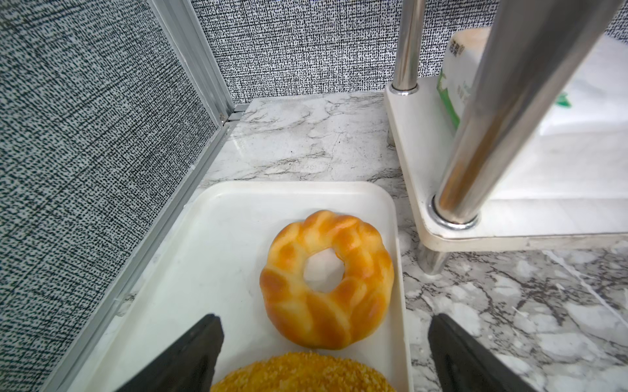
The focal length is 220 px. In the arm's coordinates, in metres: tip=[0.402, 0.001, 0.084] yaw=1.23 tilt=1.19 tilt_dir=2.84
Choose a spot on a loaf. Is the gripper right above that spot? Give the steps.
Loaf: at (302, 371)
Where the gripper would land: (330, 348)
Offset right in the image ~ -0.015 m
Offset up in the image ~ -0.013 m
Image right, in the arm's axes = (cos(yaw), sin(yaw)) = (cos(1.23), sin(1.23)) = (0.334, 0.942)
Image up, in the arm's axes = (-sin(yaw), cos(yaw)) = (-0.942, 0.334)
Move = offset right * image right + offset up * image up = -0.015 * (0.334, 0.942) + (-0.013) * (-0.942, 0.334) = (0.007, -0.018) m
New position = tip + move = (0.402, 0.001) + (0.007, -0.018) = (0.409, -0.017) m
Distance to move = sqrt(0.007**2 + (-0.018)**2) = 0.019 m
Lined up (within 0.02 m)? 0.019 < 0.02, so yes
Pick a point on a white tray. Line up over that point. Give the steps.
White tray: at (221, 237)
Where the gripper would land: (330, 348)
Offset right in the image ~ -0.111 m
Offset up in the image ~ 0.097 m
Image right, in the arm's axes = (cos(yaw), sin(yaw)) = (cos(1.23), sin(1.23)) = (0.334, 0.942)
Image up, in the arm's axes = (-sin(yaw), cos(yaw)) = (-0.942, 0.334)
Move = offset right * image right + offset up * image up = -0.111 * (0.334, 0.942) + 0.097 * (-0.942, 0.334) = (-0.128, -0.072) m
New position = tip + move = (0.402, 0.001) + (-0.128, -0.072) = (0.274, -0.071) m
Distance to move = sqrt((-0.128)**2 + (-0.072)**2) = 0.147 m
Lined up already (within 0.02 m)? 0.147 >= 0.02, so no
